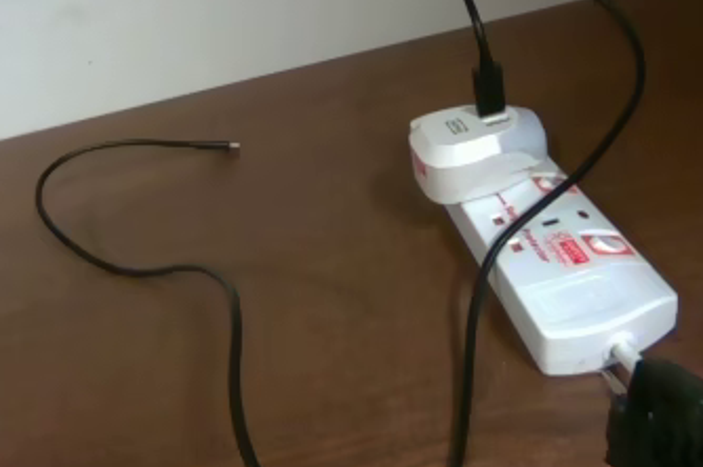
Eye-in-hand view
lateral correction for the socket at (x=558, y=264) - right
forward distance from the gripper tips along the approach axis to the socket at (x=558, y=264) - 0.19 m
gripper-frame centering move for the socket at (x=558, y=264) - right 0.12 m and down 0.11 m
